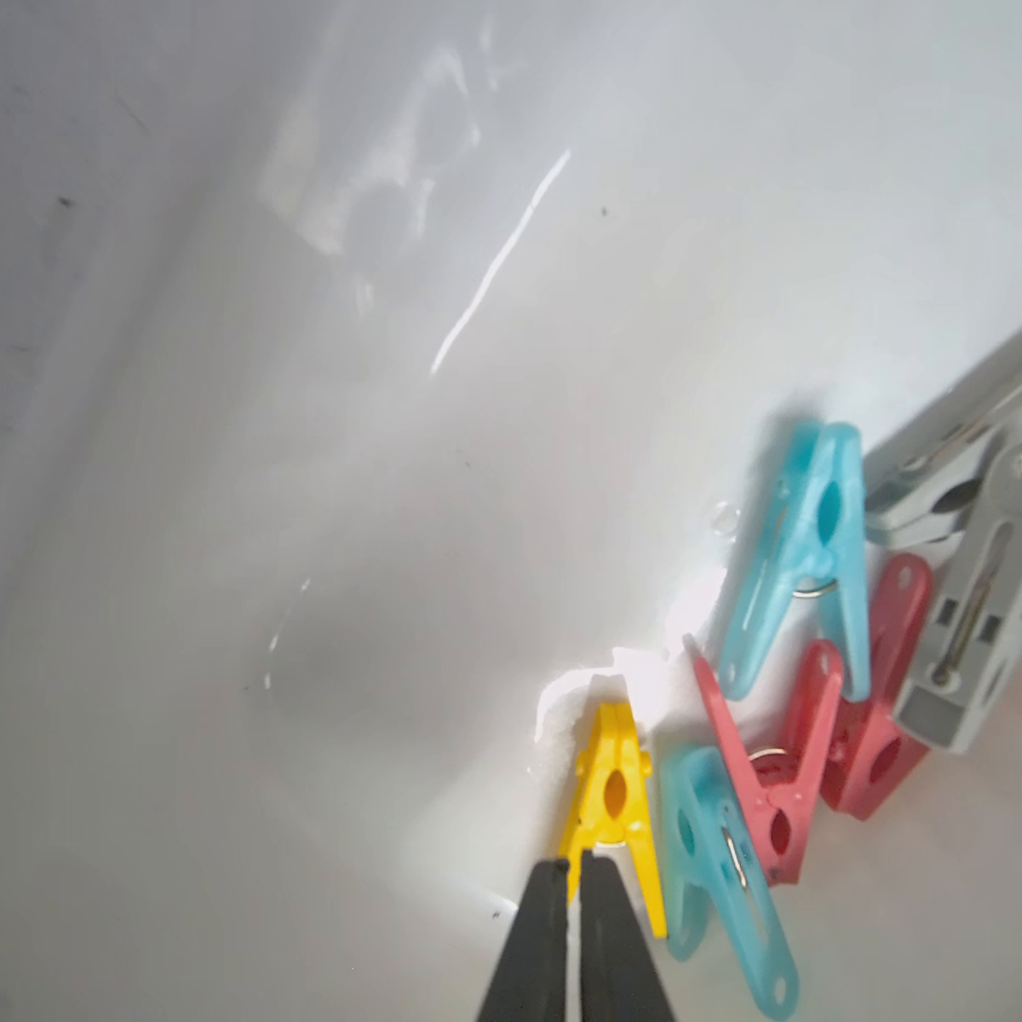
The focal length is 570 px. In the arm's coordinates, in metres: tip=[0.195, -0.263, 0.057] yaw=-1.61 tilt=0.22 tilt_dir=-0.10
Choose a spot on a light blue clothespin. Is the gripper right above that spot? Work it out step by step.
Light blue clothespin: pixel (709, 864)
Spot straight below the gripper: (528, 714)
Gap right in the picture: about 0.040 m
Gap up in the picture: about -0.026 m
Picture right, in the arm's axes = (cos(yaw), sin(yaw)) = (cos(-1.61), sin(-1.61)) = (-0.039, -0.999)
Picture up, in the arm's axes = (-sin(yaw), cos(yaw)) = (0.999, -0.039)
Move = gap right * picture right + gap up * picture up = 0.040 * (-0.039, -0.999) + (-0.026) * (0.999, -0.039) = (-0.028, -0.039) m
Goal = tip + move = (0.195, -0.263) + (-0.028, -0.039) = (0.167, -0.302) m
Distance to move = sqrt((-0.028)^2 + (-0.039)^2) = 0.048 m
Lined up (within 0.02 m)? 0.048 >= 0.02, so no
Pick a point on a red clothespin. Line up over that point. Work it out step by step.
Red clothespin: pixel (880, 754)
Spot straight below the gripper: (528, 714)
Gap right in the picture: about 0.082 m
Gap up in the picture: about -0.008 m
Picture right, in the arm's axes = (cos(yaw), sin(yaw)) = (cos(-1.61), sin(-1.61)) = (-0.039, -0.999)
Picture up, in the arm's axes = (-sin(yaw), cos(yaw)) = (0.999, -0.039)
Move = gap right * picture right + gap up * picture up = 0.082 * (-0.039, -0.999) + (-0.008) * (0.999, -0.039) = (-0.011, -0.082) m
Goal = tip + move = (0.195, -0.263) + (-0.011, -0.082) = (0.184, -0.345) m
Distance to move = sqrt((-0.011)^2 + (-0.082)^2) = 0.083 m
Lined up to begin with (within 0.02 m)? 0.083 >= 0.02, so no
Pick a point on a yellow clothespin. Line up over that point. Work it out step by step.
Yellow clothespin: pixel (612, 768)
Spot straight below the gripper: (528, 714)
Gap right in the picture: about 0.019 m
Gap up in the picture: about -0.008 m
Picture right, in the arm's axes = (cos(yaw), sin(yaw)) = (cos(-1.61), sin(-1.61)) = (-0.039, -0.999)
Picture up, in the arm's axes = (-sin(yaw), cos(yaw)) = (0.999, -0.039)
Move = gap right * picture right + gap up * picture up = 0.019 * (-0.039, -0.999) + (-0.008) * (0.999, -0.039) = (-0.009, -0.019) m
Goal = tip + move = (0.195, -0.263) + (-0.009, -0.019) = (0.186, -0.282) m
Distance to move = sqrt((-0.009)^2 + (-0.019)^2) = 0.021 m
Lined up to begin with (within 0.02 m)? 0.021 >= 0.02, so no
